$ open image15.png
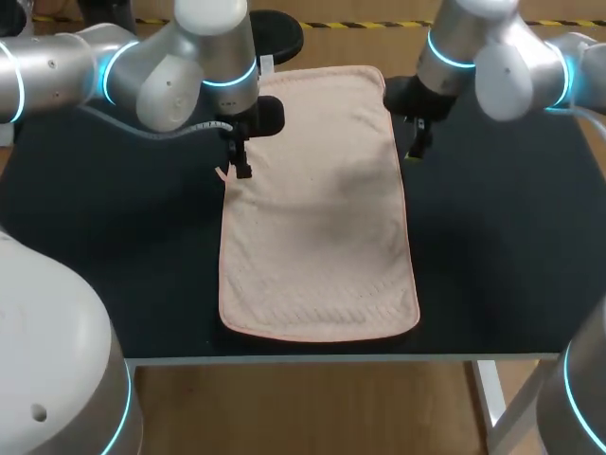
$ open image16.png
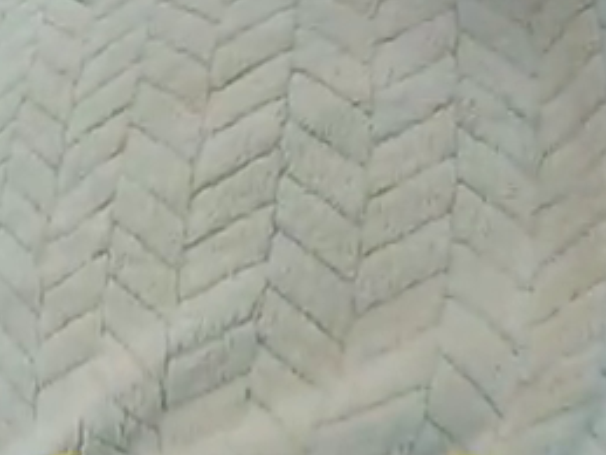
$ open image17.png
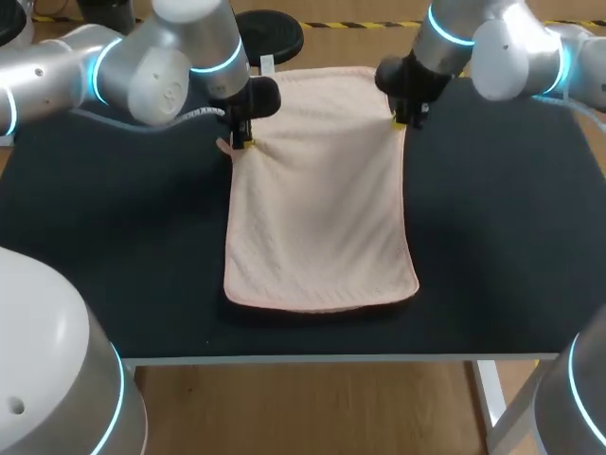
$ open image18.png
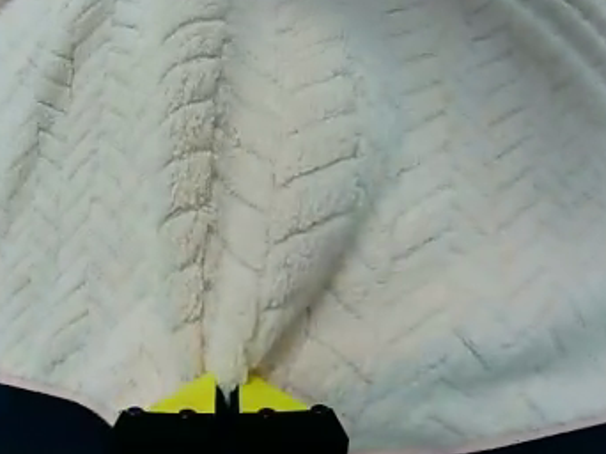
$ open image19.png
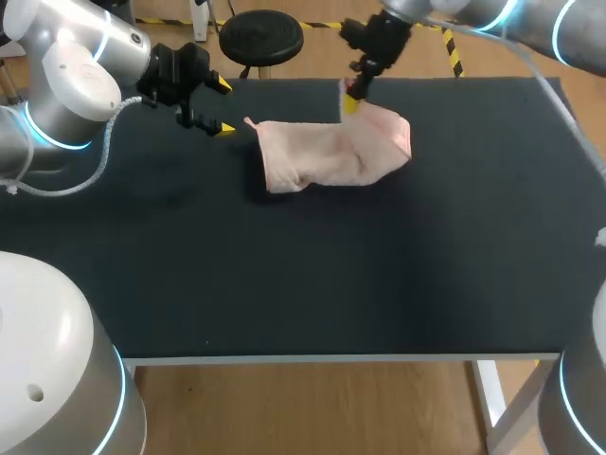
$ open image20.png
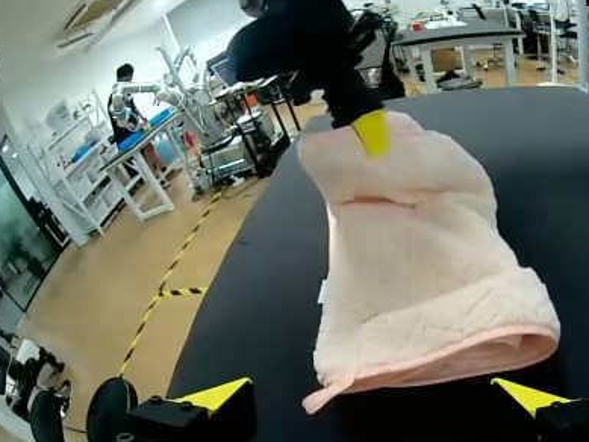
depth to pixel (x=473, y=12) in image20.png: 287.2 cm
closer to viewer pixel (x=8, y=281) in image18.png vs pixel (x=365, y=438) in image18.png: Pixel (x=365, y=438) in image18.png
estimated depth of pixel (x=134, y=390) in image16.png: 14.3 cm
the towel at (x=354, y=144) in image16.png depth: 14.6 cm
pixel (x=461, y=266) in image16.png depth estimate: 13.7 cm
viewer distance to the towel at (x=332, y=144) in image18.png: 14.2 cm
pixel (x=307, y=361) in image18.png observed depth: 13.4 cm
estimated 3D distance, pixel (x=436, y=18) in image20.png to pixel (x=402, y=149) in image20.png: 225.5 cm
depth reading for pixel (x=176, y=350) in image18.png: 13.7 cm
